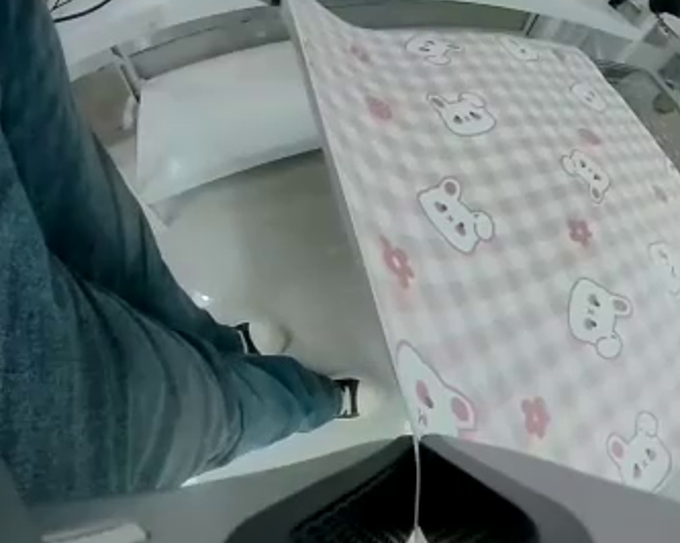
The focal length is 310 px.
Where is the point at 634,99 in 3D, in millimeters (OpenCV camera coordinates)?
(574, -380, 407)

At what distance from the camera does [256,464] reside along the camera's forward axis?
30.19 inches

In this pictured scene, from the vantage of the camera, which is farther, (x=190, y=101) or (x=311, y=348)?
(x=190, y=101)

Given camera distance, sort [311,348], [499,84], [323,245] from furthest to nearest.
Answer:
[323,245] → [311,348] → [499,84]

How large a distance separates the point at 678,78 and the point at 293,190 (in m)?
3.82

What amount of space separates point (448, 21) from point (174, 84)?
1.25 m

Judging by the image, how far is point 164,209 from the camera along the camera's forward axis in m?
1.09

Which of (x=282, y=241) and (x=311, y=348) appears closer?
(x=311, y=348)

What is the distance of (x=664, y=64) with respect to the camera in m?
1.71

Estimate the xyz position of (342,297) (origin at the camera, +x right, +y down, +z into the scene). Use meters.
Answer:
(0.005, 0.078, 0.957)

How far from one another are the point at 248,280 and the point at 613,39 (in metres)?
1.82

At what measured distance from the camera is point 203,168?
931 mm

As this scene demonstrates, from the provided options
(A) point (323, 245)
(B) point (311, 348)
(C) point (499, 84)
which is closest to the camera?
(C) point (499, 84)

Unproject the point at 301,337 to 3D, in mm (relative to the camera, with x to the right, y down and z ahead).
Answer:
(-117, 193, 914)

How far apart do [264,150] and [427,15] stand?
105.8 centimetres

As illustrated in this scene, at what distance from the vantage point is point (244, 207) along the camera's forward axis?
3.575 ft

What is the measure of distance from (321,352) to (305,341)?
5.7 cm

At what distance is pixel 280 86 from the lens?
1.07 meters

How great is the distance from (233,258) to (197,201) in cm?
28.1

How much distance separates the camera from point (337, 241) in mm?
1035

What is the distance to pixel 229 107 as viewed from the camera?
3.372 feet

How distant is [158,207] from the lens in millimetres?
1072
